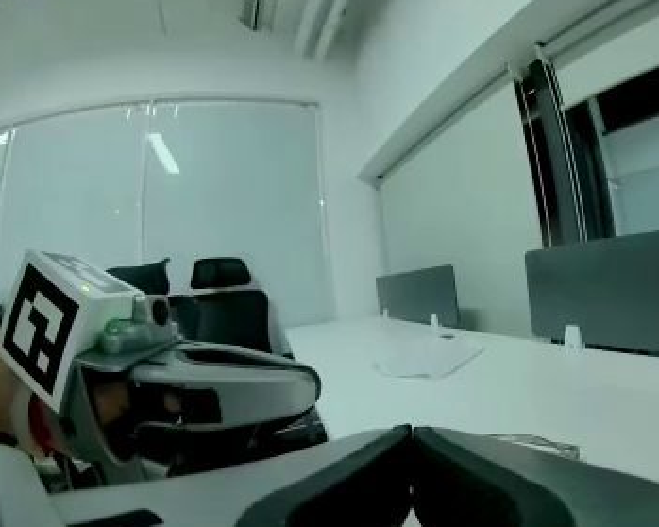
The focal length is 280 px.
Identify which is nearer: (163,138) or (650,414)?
(650,414)

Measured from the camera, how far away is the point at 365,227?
208.5 centimetres

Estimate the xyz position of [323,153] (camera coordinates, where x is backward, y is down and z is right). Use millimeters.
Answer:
(-2088, -806, -62)

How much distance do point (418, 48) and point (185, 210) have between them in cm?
165.3

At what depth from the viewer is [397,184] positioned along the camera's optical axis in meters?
1.815

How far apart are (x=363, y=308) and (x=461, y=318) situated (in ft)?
2.818

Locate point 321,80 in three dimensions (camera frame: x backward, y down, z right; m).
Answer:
(-2.137, -1.460, -0.122)

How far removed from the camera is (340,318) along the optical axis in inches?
77.69

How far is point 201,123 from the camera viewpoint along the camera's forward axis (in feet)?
6.307

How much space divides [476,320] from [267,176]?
1624mm

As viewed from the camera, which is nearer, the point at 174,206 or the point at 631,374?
the point at 631,374

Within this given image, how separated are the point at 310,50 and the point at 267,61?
382 mm

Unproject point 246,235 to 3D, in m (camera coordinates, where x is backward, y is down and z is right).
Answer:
(-1.926, -0.186, -0.548)

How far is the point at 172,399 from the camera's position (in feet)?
0.461

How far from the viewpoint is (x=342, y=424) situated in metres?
0.429

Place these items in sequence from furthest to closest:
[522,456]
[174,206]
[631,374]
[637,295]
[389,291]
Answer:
[174,206]
[389,291]
[637,295]
[631,374]
[522,456]

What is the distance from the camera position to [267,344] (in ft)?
5.772

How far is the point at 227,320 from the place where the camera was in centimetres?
170.4

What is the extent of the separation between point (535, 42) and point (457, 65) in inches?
12.35

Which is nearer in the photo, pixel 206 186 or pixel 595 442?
pixel 595 442

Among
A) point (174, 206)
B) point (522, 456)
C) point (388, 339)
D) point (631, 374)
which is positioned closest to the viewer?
point (522, 456)

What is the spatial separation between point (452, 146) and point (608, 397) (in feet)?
4.134

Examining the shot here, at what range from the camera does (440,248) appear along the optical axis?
138.5cm
